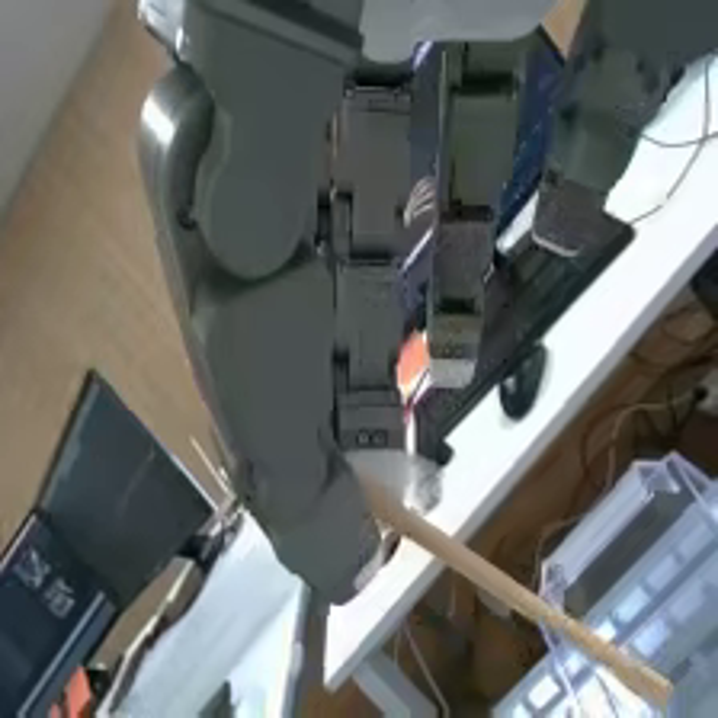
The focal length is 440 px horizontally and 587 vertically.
Input: Which is farther out, the point at x=59, y=367 or the point at x=81, y=49?
1) the point at x=81, y=49
2) the point at x=59, y=367
Output: 2
Input: What's the z-distance of the point at x=456, y=617 from the camera?
1) 3.5 feet
2) 5.4 feet
3) 8.2 feet
Output: 2
Input: What's the camera's distance to the point at x=68, y=536?
1) 0.9 feet
2) 1.8 feet
3) 0.5 feet
4) 3.4 feet
Output: 4
